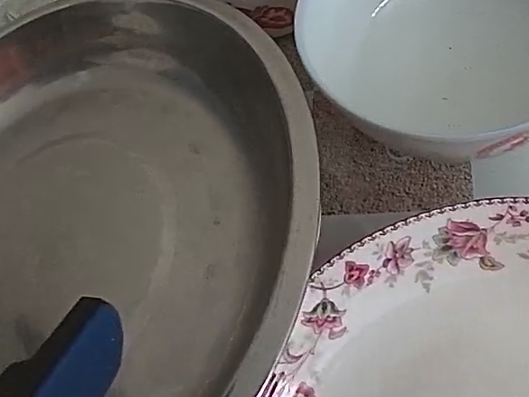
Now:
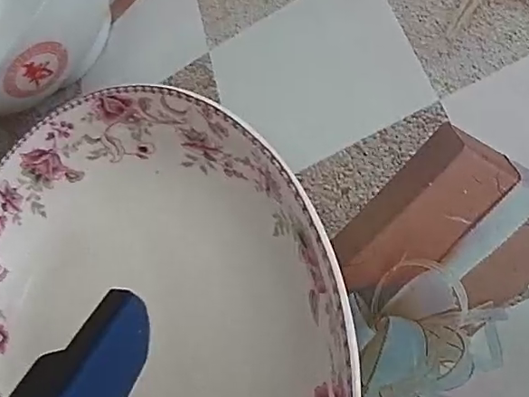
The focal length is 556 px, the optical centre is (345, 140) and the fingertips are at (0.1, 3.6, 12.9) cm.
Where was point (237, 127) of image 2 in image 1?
out of view
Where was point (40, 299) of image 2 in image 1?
[367, 373]
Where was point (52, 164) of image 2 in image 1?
[474, 243]
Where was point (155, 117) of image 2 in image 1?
out of view
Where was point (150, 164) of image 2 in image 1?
out of view
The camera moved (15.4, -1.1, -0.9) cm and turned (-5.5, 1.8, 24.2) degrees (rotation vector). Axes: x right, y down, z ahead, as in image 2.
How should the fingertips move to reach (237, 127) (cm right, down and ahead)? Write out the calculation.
Match in image 1: out of view, so can't triangulate
Depth ≈ 14.6 cm
Right of the camera = (x − centre x) × depth / focal length = (237 − 345) × 14.6 / 556 = -2.8 cm
Down from the camera = (y − centre y) × depth / focal length = (127 − 140) × 14.6 / 556 = -0.3 cm
From the fingertips = (right, down, depth) − fingertips = (-2.8, -0.3, 14.6) − (0.1, 3.6, 12.9) = (-2.9, -3.9, 1.7) cm
Between the fingers? no
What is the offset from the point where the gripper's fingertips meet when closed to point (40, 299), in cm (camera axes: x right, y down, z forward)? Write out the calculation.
Match in image 1: (367, 373)
Lens distortion: too large to triangulate
Depth ≈ 18.7 cm
Right of the camera ≈ -11.9 cm
Down from the camera ≈ 6.2 cm
From the fingertips = (right, down, depth) − fingertips = (-11.9, 6.2, 18.7) − (0.1, 3.6, 12.9) = (-12.0, 2.6, 5.8) cm
Between the fingers? no
